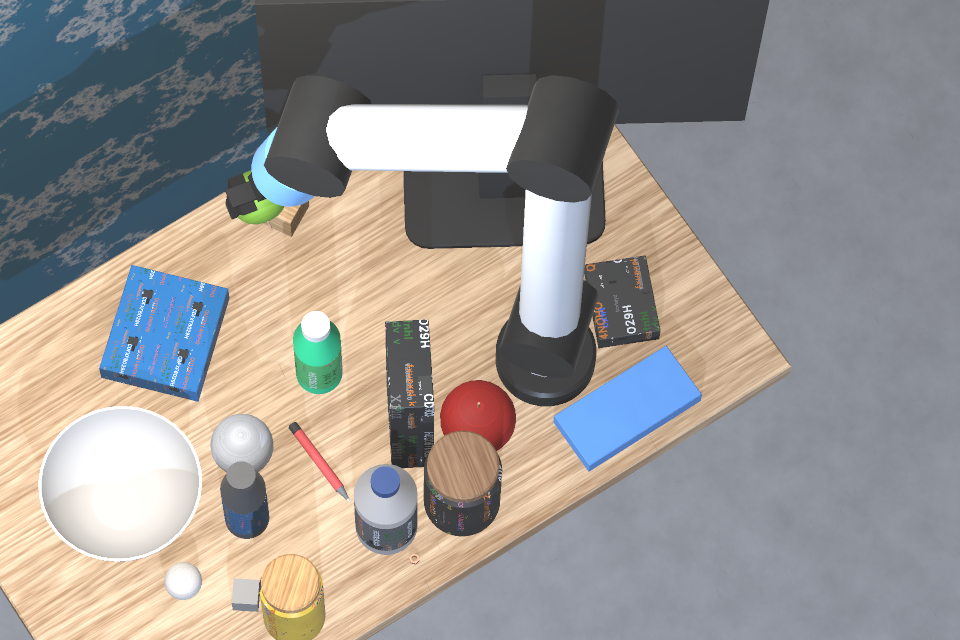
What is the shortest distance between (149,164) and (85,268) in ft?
0.750

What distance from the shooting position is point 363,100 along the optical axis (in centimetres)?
351.6

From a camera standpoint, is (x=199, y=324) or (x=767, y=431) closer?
(x=199, y=324)

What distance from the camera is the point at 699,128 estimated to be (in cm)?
503.3

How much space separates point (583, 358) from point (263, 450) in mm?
358

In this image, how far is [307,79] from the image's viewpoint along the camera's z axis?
351.3cm

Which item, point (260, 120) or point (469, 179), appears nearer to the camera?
point (469, 179)

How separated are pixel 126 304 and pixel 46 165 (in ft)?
1.659

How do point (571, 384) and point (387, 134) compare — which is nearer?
point (387, 134)

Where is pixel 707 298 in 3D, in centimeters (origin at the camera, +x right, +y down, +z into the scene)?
(24.8, -2.3, 398.4)

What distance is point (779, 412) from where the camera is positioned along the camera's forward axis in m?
4.888

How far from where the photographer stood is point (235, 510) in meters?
3.790

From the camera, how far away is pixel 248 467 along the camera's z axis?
375.5 cm

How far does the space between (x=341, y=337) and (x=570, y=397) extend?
258 millimetres

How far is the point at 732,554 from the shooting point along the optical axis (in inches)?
189.65

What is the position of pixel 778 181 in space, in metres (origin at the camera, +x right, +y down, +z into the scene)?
(0.409, -0.190, 5.007)

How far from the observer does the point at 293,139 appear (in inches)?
137.27
